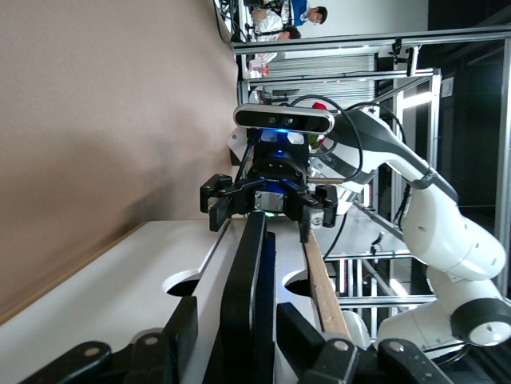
Q: My fingers vs the thin black bar handle at pixel (247, 264): how far apart, left to right? Use centimeters.
A: right: 0.5 centimetres
Q: In the gripper's own coordinates, how far up or down is the thin black bar handle at pixel (247, 264) from its approach axis? Use centimeters.
A: up: 2.8 centimetres
